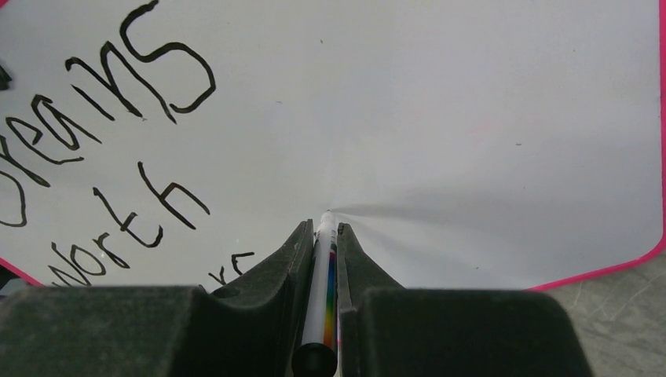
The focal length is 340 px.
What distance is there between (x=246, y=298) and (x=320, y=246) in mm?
61

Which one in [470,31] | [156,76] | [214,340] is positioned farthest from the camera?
[156,76]

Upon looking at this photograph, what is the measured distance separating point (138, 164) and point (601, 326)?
32.9cm

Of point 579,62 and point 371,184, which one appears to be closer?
point 579,62

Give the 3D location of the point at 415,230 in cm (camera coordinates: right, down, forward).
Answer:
(4.8, 2.7, 21.6)

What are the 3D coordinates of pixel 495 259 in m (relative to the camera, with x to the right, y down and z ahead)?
(0.104, 0.048, 0.226)

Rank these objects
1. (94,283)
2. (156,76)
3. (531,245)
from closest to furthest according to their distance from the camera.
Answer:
1. (156,76)
2. (531,245)
3. (94,283)

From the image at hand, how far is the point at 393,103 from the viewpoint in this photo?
0.170 metres

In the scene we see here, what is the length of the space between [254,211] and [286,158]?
0.152 feet

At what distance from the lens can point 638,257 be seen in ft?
0.713

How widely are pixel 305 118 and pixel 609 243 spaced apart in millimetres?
204

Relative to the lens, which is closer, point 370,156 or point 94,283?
point 370,156

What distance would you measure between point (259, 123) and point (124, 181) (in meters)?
0.099

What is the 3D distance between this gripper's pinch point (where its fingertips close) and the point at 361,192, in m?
0.058

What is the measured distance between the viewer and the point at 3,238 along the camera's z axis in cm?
24.7

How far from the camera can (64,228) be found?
0.776 feet

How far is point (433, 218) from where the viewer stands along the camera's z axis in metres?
0.209

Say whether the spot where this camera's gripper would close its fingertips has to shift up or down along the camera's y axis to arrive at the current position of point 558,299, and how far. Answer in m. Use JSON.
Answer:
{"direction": "down", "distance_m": 0.065}

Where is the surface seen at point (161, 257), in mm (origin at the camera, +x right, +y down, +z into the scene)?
(-130, 51, 247)

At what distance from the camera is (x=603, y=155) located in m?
0.179

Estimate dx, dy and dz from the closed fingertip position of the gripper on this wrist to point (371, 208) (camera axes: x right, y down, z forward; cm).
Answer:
(2.6, -0.6, 5.9)

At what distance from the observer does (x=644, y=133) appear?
6.70 inches

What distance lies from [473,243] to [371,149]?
0.313 feet

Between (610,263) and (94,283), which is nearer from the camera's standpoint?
(610,263)

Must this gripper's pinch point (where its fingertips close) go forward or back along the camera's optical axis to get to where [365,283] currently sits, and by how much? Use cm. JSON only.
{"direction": "back", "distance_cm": 6.7}

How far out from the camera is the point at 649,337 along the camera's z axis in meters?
0.230

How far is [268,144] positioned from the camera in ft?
0.617
